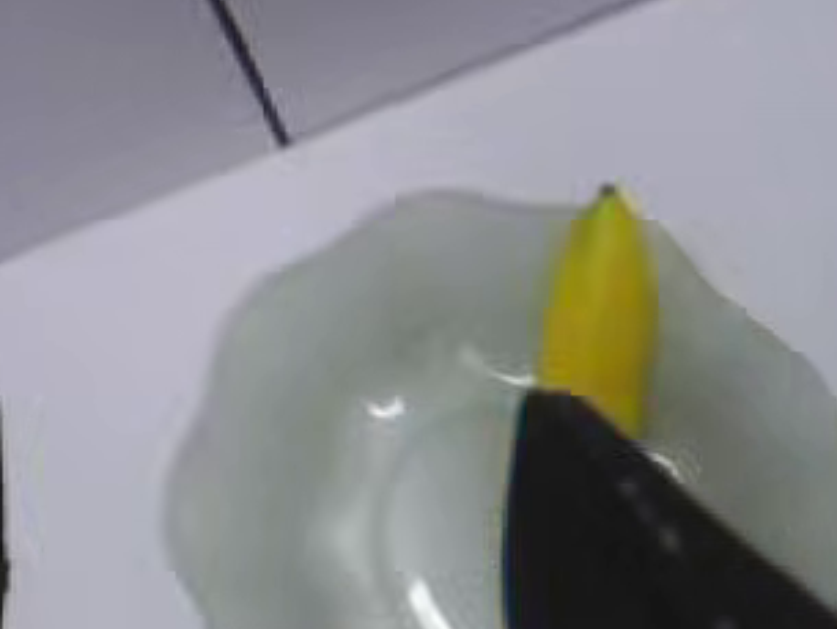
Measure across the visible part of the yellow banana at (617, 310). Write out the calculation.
Real span ≈ 3.4 cm
Opposite edges: (546, 303), (658, 315)
Span in the image = √((658 − 546)² + (315 − 303)²) = 113 px
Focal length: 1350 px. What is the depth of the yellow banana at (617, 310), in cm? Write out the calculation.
Distance = focal length × real span ÷ span in the image = 1350 × 3.4 ÷ 113 = 40.6 cm
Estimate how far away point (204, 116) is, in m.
0.511
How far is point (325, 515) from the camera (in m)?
0.473
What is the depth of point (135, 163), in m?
0.514
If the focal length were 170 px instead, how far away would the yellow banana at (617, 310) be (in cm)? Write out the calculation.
Distance = focal length × real span ÷ span in the image = 170 × 3.4 ÷ 113 = 5.1 cm
